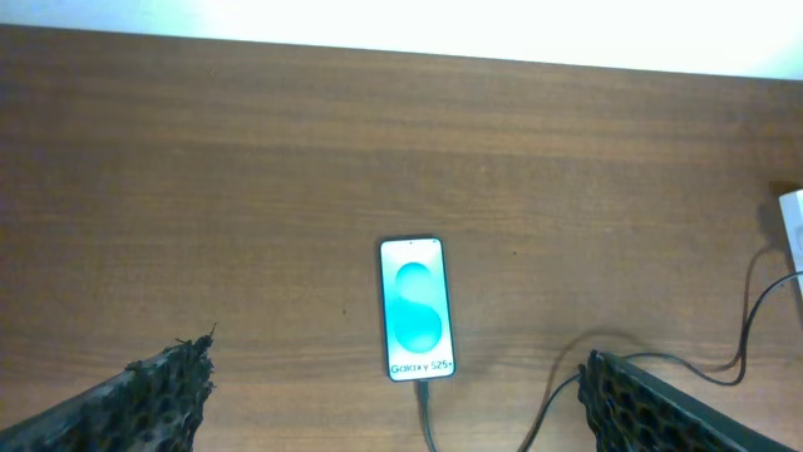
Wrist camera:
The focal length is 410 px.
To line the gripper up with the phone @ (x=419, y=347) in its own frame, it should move 0.02 metres right and 0.25 metres down.
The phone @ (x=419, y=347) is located 0.38 metres from the end effector's fingertips.
